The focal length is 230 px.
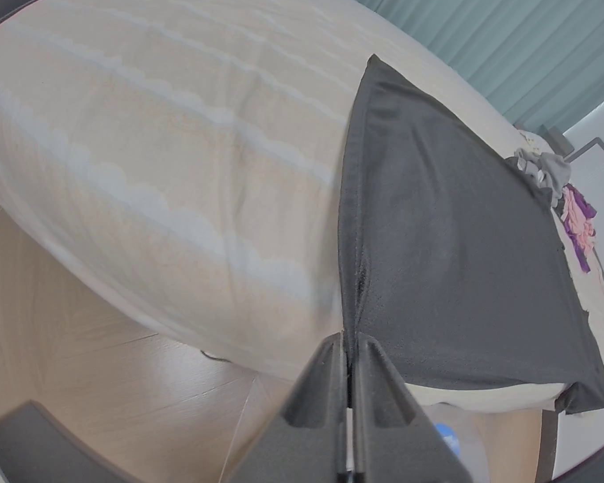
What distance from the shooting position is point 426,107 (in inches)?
10.90

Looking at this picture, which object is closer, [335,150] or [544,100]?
[335,150]

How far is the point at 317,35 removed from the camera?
0.282 metres

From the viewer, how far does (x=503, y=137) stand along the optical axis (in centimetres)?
55.1

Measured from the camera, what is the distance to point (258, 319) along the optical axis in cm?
12.4

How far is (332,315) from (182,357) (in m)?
0.464

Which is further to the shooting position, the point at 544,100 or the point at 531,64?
the point at 544,100

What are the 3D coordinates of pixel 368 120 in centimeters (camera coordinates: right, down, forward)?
(6.1, -11.7, 19.9)

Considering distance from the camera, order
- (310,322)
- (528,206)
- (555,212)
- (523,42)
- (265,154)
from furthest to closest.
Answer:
(523,42) → (555,212) → (528,206) → (265,154) → (310,322)

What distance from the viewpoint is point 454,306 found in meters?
0.146

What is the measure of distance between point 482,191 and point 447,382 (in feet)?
0.768

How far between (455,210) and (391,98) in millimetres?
167

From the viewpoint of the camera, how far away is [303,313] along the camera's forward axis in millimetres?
125

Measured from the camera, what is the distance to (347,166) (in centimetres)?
16.0

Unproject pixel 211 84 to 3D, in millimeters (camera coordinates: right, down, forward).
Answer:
(-77, -121, 157)

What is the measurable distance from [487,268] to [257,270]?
207mm

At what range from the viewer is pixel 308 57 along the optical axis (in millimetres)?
234

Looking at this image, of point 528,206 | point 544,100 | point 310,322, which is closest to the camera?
point 310,322

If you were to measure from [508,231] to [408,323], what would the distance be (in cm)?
22.5

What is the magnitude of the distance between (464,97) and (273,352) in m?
0.839

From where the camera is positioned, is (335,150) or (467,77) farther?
(467,77)

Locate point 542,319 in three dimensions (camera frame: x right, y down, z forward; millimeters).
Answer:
(288, 108, 181)

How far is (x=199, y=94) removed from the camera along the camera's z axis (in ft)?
0.488
